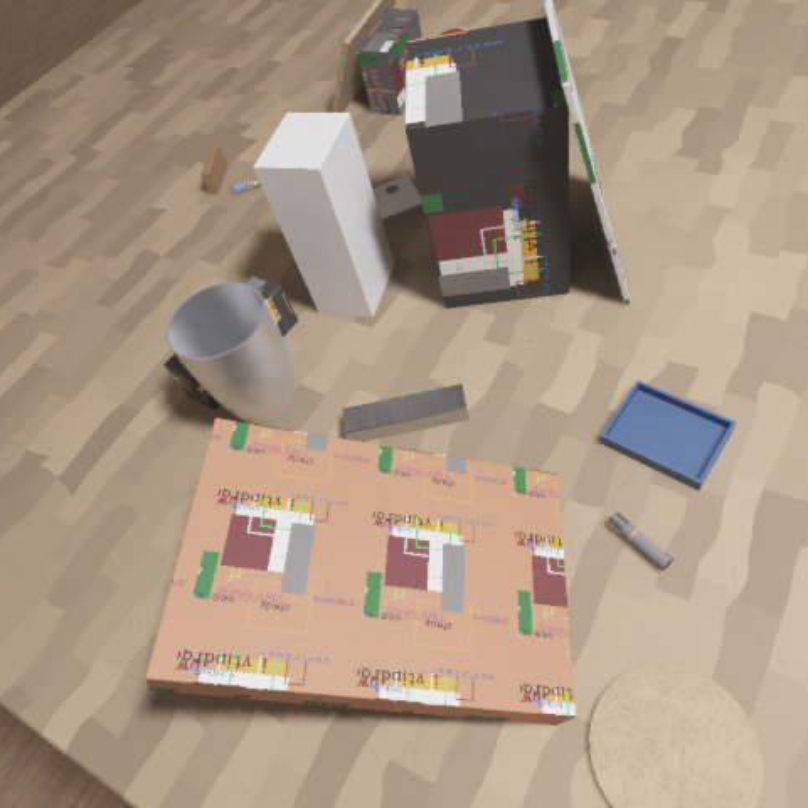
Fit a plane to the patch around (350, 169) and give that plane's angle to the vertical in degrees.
approx. 0°
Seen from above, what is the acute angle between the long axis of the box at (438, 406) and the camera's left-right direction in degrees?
approx. 6°
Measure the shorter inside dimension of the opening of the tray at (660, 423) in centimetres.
approx. 5 cm
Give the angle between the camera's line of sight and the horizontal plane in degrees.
approx. 53°
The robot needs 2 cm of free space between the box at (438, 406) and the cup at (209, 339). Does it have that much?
yes
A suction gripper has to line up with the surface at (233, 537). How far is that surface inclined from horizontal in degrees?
approx. 24°
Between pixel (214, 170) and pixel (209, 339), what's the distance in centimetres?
approx. 30 cm
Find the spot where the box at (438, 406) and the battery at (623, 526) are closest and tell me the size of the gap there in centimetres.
approx. 13 cm
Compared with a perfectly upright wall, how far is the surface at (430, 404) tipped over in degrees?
approx. 89°
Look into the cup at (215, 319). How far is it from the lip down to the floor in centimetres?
approx. 10 cm
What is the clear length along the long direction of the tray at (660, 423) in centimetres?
approx. 7 cm
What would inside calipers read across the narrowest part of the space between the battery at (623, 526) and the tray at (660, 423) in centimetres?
approx. 4 cm
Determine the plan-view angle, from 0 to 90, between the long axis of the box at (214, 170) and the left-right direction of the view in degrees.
approx. 87°
